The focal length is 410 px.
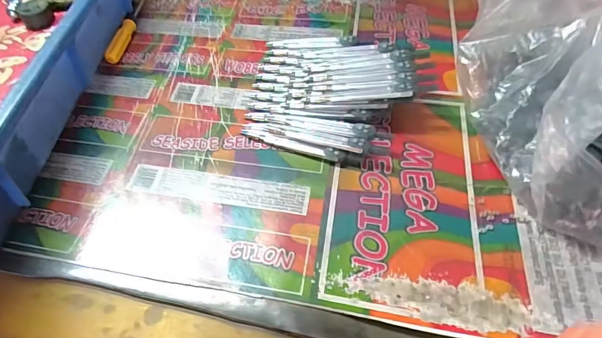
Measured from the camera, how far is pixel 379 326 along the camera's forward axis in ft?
0.88

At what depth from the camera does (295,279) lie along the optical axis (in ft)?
0.94

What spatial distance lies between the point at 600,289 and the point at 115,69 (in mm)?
460

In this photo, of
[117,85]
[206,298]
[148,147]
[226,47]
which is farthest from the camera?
[226,47]

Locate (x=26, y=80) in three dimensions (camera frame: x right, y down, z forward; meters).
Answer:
(-0.211, -0.068, 0.297)

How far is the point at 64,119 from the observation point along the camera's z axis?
0.36 m

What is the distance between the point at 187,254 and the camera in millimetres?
293

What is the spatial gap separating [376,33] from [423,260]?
0.917ft

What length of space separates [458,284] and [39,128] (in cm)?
34.5

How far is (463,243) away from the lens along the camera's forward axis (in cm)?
31.4

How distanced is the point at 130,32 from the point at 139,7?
0.227 ft

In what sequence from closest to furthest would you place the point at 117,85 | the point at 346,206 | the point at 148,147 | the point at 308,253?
the point at 308,253
the point at 346,206
the point at 148,147
the point at 117,85

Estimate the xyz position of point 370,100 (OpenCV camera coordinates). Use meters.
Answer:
(0.059, -0.059, 0.377)

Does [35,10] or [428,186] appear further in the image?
[35,10]

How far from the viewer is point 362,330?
0.870ft

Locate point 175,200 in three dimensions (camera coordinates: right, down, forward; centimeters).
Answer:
(-10.4, 2.6, 32.7)

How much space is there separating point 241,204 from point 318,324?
113mm

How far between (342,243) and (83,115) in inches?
10.94

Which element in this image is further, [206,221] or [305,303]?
[206,221]

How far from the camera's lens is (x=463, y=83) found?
0.41 m

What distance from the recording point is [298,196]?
0.34 metres

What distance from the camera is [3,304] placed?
0.842 ft

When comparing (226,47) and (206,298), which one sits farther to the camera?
(226,47)
